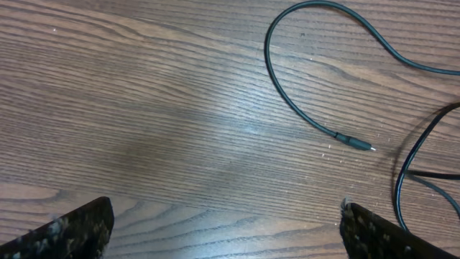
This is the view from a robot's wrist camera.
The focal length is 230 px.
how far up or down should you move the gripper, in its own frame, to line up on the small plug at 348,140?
37 mm down

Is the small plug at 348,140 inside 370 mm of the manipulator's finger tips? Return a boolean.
true

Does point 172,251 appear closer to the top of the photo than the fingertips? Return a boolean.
false

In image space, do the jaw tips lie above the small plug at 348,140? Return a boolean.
false

